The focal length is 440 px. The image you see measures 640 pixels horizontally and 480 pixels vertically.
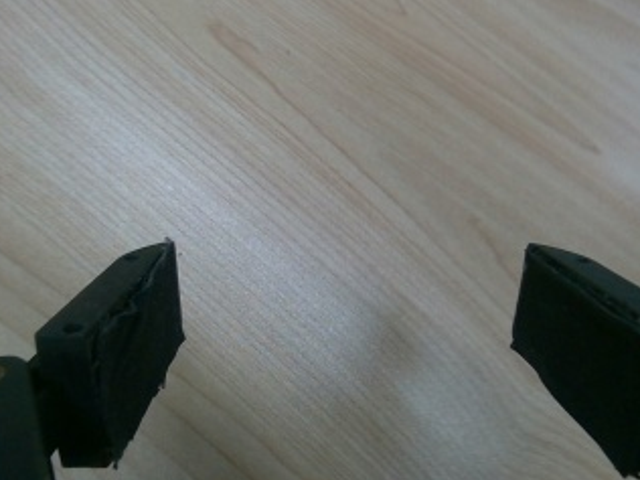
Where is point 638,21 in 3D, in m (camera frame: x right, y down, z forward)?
(0.145, -0.099, 0.202)

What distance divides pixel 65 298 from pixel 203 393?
0.161ft

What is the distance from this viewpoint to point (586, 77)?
18.7 cm

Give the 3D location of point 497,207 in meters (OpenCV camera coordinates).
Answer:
(0.064, -0.012, 0.162)

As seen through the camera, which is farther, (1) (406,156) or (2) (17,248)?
(1) (406,156)

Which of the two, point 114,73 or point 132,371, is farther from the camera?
point 114,73

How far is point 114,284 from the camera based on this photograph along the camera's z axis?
7.6 cm

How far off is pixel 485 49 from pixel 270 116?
96 millimetres

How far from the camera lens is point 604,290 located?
0.075 metres

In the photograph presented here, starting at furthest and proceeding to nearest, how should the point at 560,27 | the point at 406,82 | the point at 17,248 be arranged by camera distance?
1. the point at 560,27
2. the point at 406,82
3. the point at 17,248

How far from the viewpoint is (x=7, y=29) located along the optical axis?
14.7 centimetres

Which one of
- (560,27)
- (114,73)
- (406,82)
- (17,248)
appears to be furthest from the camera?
(560,27)

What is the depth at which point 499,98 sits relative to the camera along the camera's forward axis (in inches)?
6.92

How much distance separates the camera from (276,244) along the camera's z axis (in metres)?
0.143

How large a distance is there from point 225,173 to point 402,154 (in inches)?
2.49

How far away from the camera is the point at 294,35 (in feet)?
0.548

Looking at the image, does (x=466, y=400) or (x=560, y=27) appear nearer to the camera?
(x=466, y=400)

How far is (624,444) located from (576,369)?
0.013 meters

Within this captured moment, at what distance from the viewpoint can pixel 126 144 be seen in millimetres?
143

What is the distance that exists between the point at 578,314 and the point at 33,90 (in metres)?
0.167

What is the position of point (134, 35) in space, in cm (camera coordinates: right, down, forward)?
(-6.6, -7.3, 15.5)

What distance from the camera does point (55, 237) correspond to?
0.429 ft

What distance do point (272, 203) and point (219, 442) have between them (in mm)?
74
